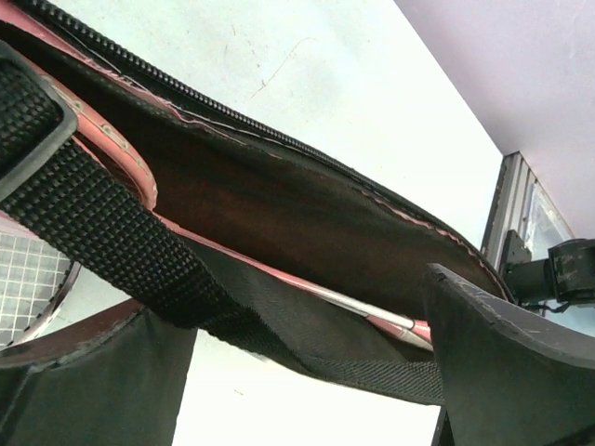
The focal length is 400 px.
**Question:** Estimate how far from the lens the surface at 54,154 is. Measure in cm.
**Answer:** around 7.4 centimeters

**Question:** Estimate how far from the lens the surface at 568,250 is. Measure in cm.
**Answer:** around 53.0 centimeters

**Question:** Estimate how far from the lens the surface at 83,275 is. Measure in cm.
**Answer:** around 28.1 centimeters

